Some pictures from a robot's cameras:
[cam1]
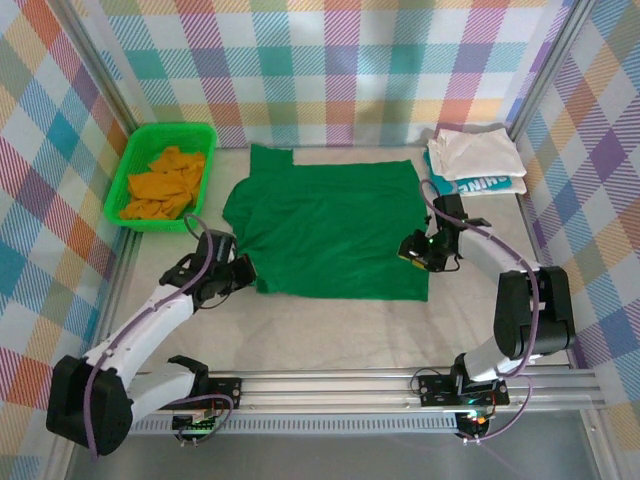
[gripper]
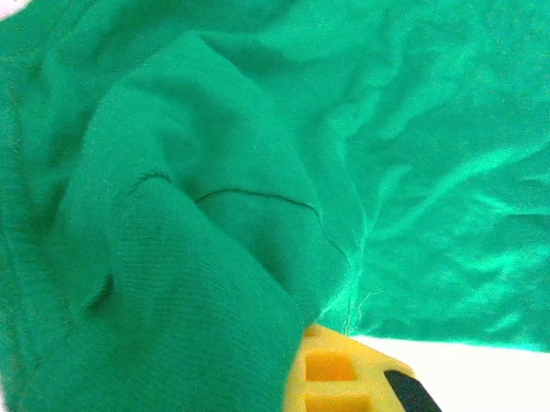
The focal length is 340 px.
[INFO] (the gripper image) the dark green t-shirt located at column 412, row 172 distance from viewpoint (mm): 240
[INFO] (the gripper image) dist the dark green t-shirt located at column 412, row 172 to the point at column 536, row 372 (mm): 253
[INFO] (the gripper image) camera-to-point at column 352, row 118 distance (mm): 216
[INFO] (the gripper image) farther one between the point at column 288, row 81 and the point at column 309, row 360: point at column 288, row 81
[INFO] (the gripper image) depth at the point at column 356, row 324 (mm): 222
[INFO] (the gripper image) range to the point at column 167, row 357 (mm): 65
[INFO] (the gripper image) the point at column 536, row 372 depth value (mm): 321
